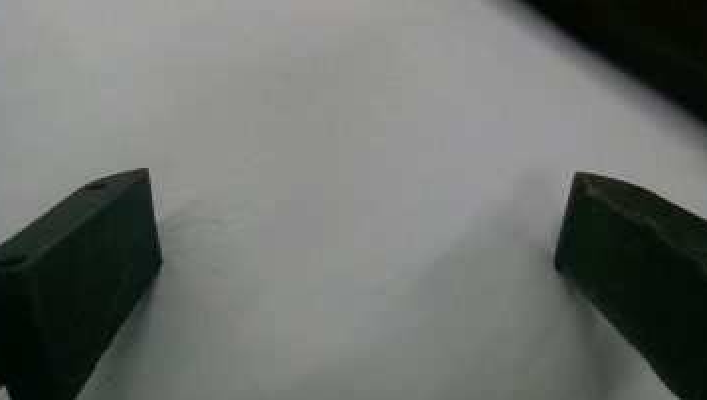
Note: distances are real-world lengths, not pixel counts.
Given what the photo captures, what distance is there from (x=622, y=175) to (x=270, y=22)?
0.105 meters

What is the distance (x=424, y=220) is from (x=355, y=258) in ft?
0.063

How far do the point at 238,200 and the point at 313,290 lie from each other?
28mm

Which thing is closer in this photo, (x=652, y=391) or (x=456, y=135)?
(x=652, y=391)

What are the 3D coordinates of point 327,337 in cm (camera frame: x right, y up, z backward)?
(-0.6, -2.9, -9.1)

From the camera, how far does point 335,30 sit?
126 mm

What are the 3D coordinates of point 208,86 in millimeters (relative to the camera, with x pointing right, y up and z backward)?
(-39, 31, -115)

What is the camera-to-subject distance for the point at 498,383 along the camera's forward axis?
0.090 metres

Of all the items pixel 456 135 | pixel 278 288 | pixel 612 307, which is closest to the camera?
pixel 612 307

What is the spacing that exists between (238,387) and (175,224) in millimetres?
39

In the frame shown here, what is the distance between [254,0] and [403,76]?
0.169ft

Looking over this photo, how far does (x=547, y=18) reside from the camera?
5.30 inches

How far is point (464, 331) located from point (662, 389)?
0.042 metres

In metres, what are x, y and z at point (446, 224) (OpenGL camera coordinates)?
(0.022, -0.006, -0.104)

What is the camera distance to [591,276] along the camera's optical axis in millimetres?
80

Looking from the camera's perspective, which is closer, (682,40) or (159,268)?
(159,268)

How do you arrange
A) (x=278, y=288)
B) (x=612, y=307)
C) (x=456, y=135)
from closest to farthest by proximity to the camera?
1. (x=612, y=307)
2. (x=278, y=288)
3. (x=456, y=135)

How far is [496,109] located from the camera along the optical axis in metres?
0.119

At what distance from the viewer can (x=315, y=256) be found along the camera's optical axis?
98mm

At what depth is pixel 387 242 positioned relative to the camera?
0.101m

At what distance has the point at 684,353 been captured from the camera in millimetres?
61

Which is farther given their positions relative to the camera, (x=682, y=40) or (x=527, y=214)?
(x=682, y=40)

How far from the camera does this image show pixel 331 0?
13.1 centimetres
